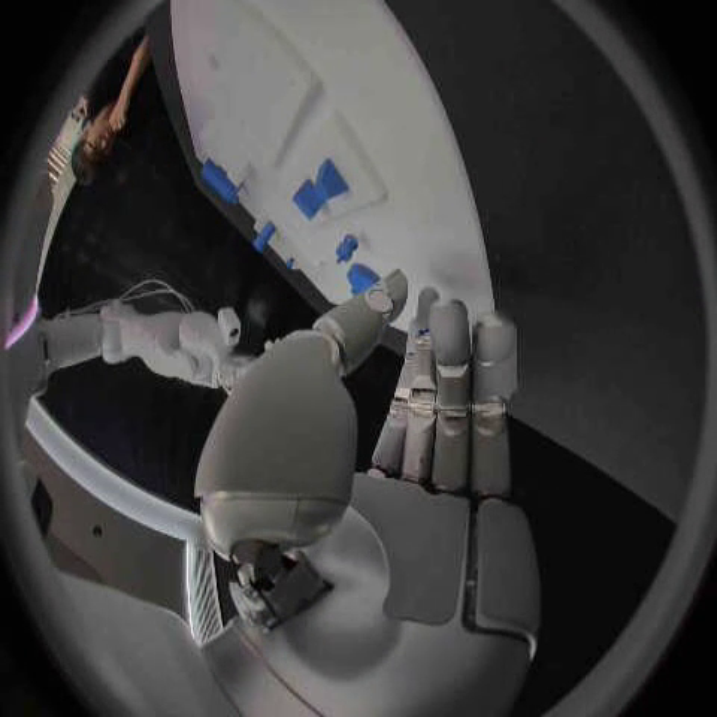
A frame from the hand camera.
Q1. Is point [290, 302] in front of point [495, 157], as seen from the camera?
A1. No

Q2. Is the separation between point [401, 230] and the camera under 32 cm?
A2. Yes

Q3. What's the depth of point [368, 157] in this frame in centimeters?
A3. 9.7

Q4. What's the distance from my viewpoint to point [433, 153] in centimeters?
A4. 7.5

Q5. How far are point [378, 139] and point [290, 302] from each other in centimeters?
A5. 112.6

